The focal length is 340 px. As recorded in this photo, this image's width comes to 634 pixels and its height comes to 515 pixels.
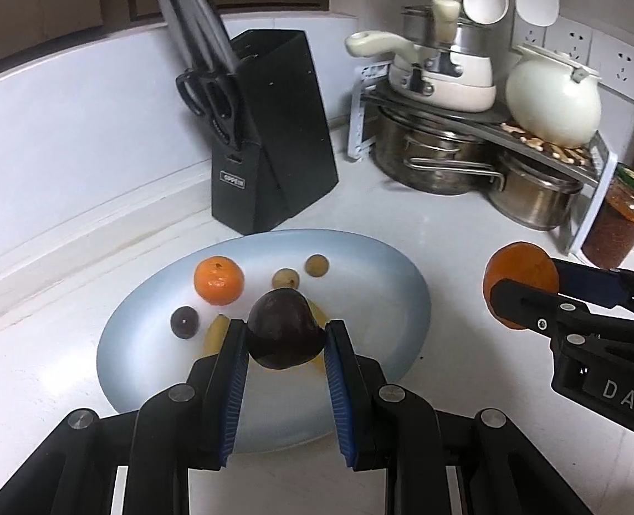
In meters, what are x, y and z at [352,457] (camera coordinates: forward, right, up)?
(0.066, 0.009, -0.044)

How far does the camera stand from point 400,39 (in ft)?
1.081

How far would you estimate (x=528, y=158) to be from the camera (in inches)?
15.61

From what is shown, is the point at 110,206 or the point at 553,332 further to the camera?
the point at 110,206

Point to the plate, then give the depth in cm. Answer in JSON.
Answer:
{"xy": [407, 305], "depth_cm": 31.8}

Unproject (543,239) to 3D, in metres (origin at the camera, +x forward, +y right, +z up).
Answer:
(0.435, 0.346, 0.024)

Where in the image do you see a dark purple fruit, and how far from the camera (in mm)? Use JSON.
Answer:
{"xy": [285, 330], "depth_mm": 110}

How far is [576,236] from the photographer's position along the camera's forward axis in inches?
14.65

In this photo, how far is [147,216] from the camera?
0.383 metres

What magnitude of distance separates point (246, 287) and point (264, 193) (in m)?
0.108

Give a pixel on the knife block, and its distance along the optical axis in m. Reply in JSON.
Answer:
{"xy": [271, 144], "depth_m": 0.340}

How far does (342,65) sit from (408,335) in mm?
447

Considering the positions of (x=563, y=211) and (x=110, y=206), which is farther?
(x=563, y=211)

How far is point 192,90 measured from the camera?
29.2cm

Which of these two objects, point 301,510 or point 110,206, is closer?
point 301,510

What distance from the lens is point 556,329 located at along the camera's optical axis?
10.7 centimetres

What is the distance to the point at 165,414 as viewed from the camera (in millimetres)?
64

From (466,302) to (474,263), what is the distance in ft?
0.229

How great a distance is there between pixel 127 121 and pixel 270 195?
18.8 cm

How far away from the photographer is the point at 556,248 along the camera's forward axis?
0.419 meters
